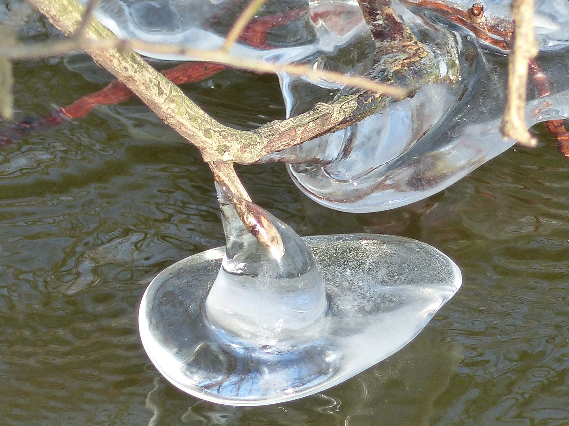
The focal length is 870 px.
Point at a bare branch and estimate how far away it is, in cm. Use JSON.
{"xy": [247, 209], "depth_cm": 32.9}
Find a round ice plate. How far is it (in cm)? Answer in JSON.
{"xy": [323, 354], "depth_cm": 33.9}
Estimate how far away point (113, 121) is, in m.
0.447
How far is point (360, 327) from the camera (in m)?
0.345
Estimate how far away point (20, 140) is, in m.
0.436
